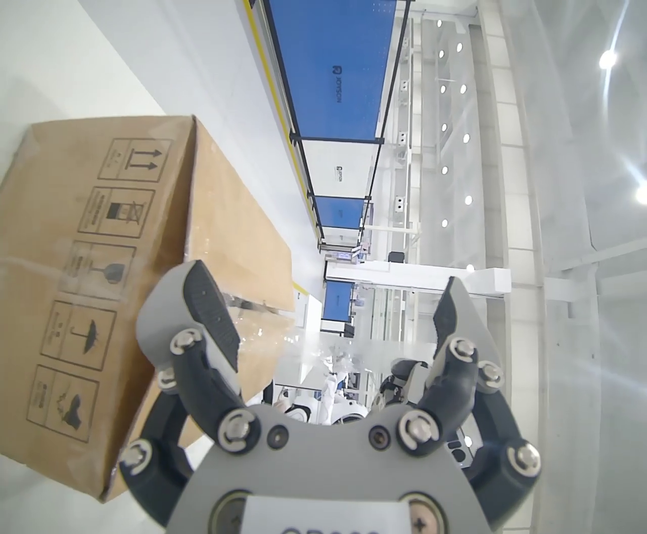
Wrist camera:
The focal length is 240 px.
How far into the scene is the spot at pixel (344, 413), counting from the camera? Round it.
73 in
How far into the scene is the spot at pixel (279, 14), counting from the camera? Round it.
68 in
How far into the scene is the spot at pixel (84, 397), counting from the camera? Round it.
5 in
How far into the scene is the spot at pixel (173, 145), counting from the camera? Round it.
6 in
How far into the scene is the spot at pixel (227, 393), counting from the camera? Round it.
3 in
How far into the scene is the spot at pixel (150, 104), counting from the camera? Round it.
12 in
